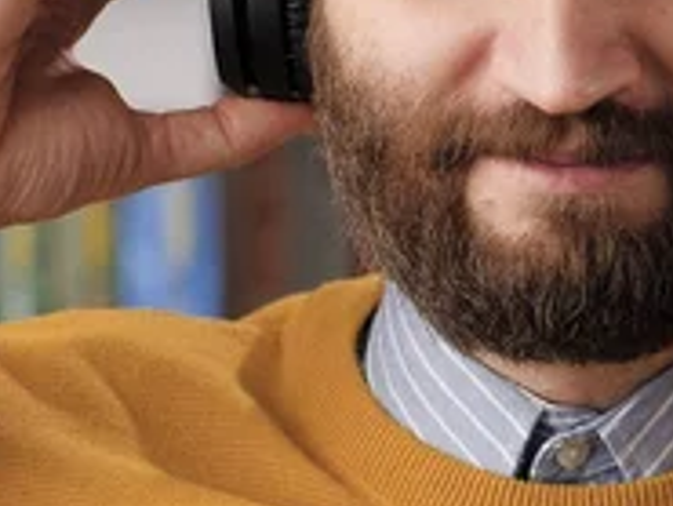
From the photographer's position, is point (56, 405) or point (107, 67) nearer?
point (56, 405)

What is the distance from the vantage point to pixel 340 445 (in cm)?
154

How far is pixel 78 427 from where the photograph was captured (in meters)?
1.56

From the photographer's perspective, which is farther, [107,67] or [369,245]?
[107,67]

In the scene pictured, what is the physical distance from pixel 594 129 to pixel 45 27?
13.5 inches

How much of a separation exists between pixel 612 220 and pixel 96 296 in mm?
1690

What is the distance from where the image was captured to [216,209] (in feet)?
9.78

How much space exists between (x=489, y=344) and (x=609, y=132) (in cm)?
15

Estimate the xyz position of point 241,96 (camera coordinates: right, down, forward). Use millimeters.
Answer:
(-50, -82, 1593)

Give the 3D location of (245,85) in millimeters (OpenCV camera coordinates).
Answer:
(-47, -86, 1559)

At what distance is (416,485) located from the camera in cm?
150

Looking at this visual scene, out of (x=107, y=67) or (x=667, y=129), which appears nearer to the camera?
(x=667, y=129)

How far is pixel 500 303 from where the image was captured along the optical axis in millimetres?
1465

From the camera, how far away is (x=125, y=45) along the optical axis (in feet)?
10.4

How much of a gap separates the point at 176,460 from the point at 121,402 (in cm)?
5

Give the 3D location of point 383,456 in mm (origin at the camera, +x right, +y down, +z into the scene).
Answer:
(24, 102, 1522)

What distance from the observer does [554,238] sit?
1436 mm

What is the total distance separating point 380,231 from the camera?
149cm

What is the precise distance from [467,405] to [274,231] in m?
1.46

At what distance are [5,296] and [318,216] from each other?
33cm

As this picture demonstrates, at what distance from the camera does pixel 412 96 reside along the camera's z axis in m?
1.44
